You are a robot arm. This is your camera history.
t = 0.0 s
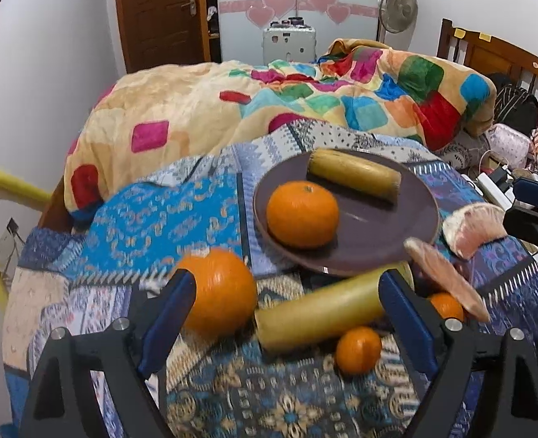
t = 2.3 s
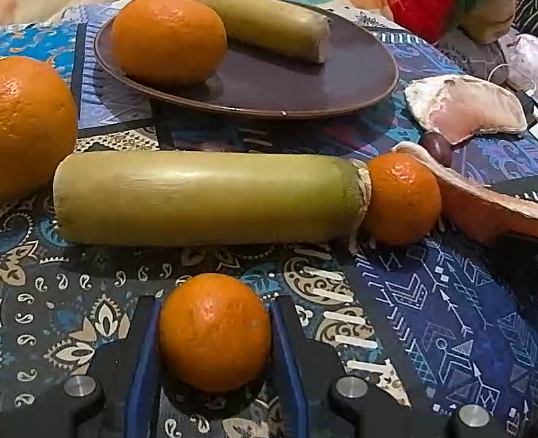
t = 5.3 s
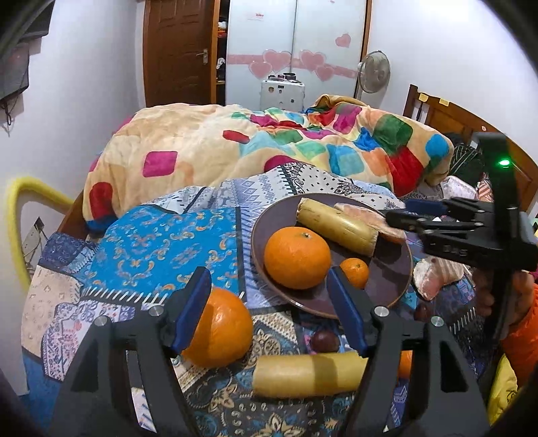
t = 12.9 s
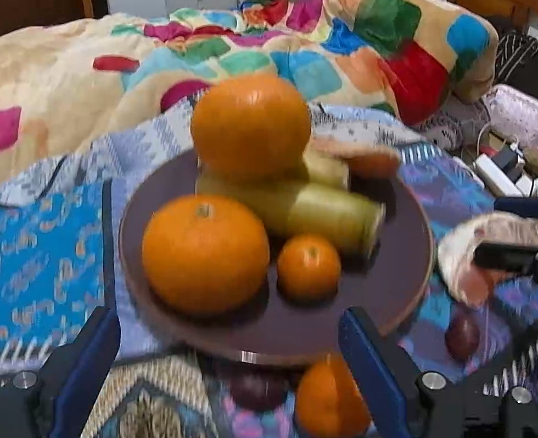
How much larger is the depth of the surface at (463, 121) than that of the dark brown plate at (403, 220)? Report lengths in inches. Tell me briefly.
Around 16.6 in, I think.
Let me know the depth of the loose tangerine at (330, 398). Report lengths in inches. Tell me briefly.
4.6 in from the camera.
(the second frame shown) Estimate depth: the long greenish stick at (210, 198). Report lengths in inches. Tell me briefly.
Close to 5.2 in.
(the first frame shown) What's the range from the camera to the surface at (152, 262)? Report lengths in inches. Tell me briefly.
9.1 in, roughly.
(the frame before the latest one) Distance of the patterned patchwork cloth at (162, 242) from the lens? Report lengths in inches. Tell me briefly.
The camera is 9.2 in from the patterned patchwork cloth at (162, 242).
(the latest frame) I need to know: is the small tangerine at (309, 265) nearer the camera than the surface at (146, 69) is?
Yes.
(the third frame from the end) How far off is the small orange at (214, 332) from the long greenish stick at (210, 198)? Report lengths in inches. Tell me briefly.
Roughly 1.9 in in a straight line.
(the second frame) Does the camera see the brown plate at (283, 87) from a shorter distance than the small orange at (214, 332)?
No.
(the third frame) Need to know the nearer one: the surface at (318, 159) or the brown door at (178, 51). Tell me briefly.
Should be the surface at (318, 159).
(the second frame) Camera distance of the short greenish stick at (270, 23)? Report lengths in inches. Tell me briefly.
Around 9.4 in.
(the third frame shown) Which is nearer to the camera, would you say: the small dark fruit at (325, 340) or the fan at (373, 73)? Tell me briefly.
The small dark fruit sits closer.
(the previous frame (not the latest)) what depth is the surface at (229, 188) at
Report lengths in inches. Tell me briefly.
It's 16.0 in away.
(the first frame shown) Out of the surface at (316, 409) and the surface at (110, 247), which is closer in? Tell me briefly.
Should be the surface at (316, 409).
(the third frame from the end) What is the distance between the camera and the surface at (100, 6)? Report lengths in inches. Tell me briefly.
15.2 in, roughly.
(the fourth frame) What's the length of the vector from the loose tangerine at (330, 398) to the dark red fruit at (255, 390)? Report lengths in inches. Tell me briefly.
Best guess: 1.5 in.
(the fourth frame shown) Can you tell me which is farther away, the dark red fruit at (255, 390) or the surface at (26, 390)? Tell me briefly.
The dark red fruit at (255, 390) is the more distant one.
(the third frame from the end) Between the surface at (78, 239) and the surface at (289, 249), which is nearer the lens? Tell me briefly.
The surface at (78, 239) is closer to the camera.
